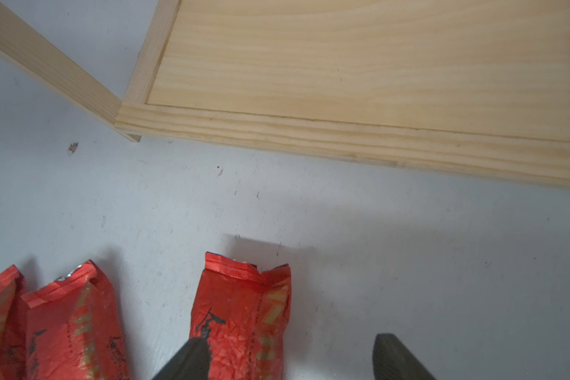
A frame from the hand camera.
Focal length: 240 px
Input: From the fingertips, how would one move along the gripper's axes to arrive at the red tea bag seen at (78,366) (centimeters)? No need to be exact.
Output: Go 11 centimeters left, 5 centimeters down and 2 centimeters forward.
